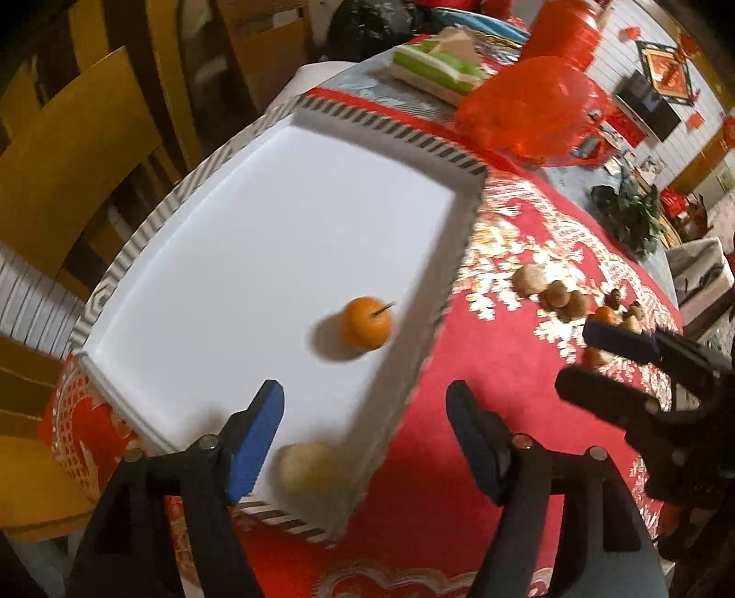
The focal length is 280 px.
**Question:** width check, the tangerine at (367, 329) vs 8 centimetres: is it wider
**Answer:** no

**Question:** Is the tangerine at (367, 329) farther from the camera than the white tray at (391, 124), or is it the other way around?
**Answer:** The white tray, by depth.

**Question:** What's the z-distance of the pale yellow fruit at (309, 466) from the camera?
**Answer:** Approximately 13.9 centimetres.

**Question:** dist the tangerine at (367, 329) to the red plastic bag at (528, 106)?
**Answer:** They're about 33.9 centimetres apart.

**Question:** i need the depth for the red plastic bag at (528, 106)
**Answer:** It's roughly 23.8 centimetres from the lens.

